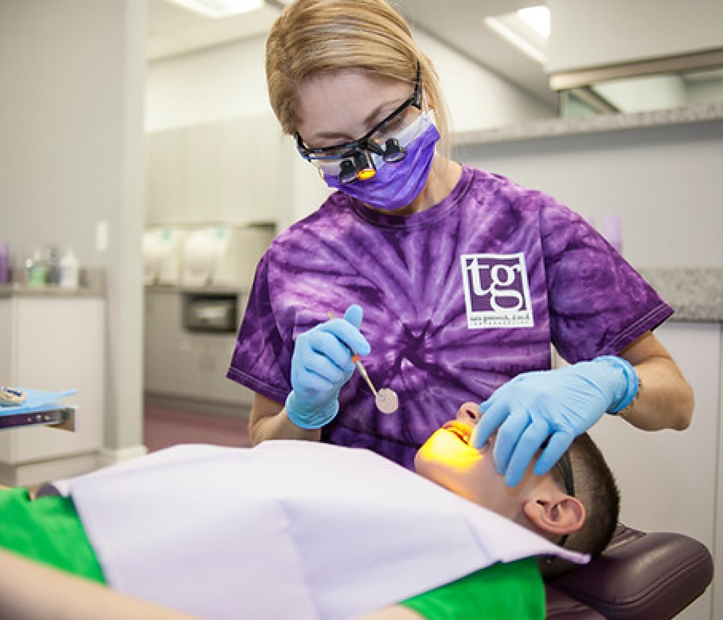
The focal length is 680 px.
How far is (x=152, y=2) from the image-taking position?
194 inches

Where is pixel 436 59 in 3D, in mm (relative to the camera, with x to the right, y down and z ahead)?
(502, -1670, 4531)

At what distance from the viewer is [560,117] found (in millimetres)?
2770

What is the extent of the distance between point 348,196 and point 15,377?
246 cm

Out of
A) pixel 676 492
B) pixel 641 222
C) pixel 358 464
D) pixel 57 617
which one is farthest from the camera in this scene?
pixel 641 222

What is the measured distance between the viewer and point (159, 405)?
17.7 ft

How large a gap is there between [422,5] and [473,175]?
3.04 metres

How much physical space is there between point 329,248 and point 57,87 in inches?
124

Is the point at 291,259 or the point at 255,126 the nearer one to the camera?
the point at 291,259

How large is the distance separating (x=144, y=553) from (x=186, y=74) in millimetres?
5935

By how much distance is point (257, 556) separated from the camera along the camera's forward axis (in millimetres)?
707

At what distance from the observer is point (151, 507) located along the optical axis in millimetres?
734

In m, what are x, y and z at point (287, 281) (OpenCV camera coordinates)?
(-0.13, -0.05, 1.20)

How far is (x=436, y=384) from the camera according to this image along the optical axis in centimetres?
109

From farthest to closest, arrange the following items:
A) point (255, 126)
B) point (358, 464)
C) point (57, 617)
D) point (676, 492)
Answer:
point (255, 126) > point (676, 492) > point (358, 464) > point (57, 617)

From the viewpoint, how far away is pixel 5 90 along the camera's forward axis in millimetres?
3930

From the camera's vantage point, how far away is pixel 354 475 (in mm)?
844

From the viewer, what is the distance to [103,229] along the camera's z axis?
3463 millimetres

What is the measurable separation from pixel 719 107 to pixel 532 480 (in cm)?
169

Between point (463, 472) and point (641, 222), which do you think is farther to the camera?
point (641, 222)

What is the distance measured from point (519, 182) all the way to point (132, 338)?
82.6 inches

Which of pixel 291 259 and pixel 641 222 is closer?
pixel 291 259

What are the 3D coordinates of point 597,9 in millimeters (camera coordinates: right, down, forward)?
(932, -1184, 2678)
